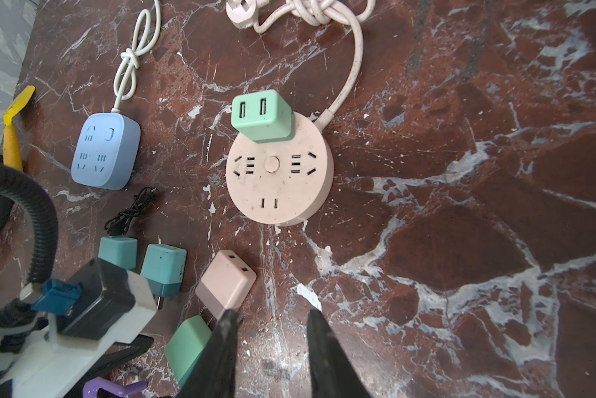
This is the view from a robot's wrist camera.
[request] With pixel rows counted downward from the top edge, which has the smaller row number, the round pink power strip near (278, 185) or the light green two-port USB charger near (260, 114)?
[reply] the light green two-port USB charger
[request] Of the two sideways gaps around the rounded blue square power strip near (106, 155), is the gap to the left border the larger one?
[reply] no
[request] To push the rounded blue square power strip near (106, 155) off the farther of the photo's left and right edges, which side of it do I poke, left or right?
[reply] left
